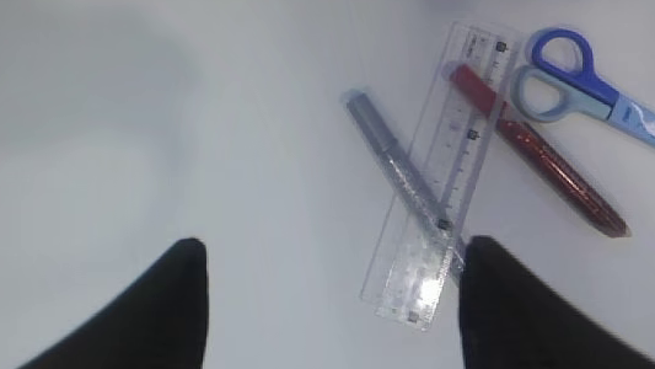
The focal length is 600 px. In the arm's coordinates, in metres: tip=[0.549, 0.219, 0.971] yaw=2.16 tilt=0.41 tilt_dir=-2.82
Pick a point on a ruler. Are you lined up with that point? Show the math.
Ruler: at (439, 170)
Going straight down, the gripper lands at: (286, 191)
Offset right in the image ≈ 0.082 m
Offset up in the image ≈ 0.011 m
Image right, in the arm's axes = (cos(yaw), sin(yaw)) = (cos(2.16), sin(2.16)) = (-0.556, 0.831)
Image up, in the arm's axes = (-sin(yaw), cos(yaw)) = (-0.831, -0.556)
Move = offset right × image right + offset up × image up = 0.082 × (-0.556, 0.831) + 0.011 × (-0.831, -0.556) = (-0.055, 0.062) m
Target = tip + move = (0.549, 0.219) + (-0.055, 0.062) = (0.494, 0.281) m
Length of the move = √((-0.055)² + 0.062²) = 0.083 m
Lined up (within 0.02 m)? 0.083 ≥ 0.02, so no
